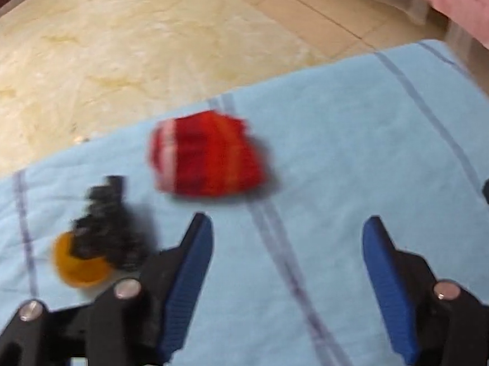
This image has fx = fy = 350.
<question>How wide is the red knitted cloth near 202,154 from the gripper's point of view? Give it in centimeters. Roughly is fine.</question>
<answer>7</answer>
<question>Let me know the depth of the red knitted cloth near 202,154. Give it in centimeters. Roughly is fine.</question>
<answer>24</answer>
